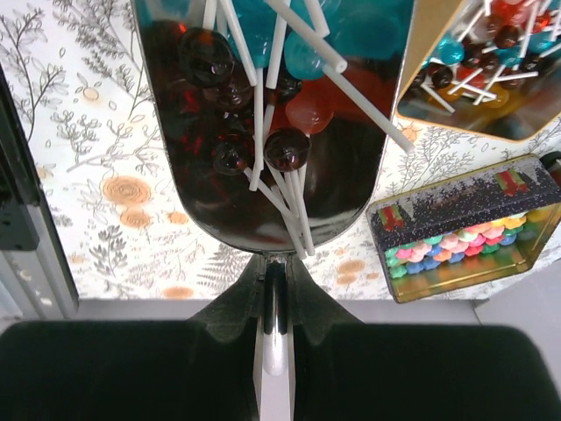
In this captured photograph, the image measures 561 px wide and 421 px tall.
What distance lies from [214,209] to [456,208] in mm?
278

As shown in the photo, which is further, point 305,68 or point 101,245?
point 101,245

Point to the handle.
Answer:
[267, 338]

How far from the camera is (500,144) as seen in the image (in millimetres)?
306

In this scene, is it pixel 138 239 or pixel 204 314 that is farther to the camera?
pixel 138 239

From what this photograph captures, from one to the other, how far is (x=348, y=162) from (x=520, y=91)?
0.211m

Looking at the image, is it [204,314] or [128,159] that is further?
[128,159]

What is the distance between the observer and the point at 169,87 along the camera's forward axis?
8.9 cm

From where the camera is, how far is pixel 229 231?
0.377 feet

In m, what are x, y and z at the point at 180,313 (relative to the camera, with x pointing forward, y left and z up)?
(0.525, 0.154, -0.151)

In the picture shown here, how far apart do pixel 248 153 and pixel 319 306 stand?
0.047 metres

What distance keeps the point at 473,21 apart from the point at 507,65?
42mm

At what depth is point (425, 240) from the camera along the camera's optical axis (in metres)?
0.405

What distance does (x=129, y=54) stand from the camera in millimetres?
200

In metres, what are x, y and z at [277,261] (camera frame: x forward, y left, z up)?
(0.121, 0.001, -0.017)

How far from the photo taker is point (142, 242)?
35.9 cm

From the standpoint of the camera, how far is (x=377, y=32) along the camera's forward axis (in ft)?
0.266

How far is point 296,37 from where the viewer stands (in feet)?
0.265
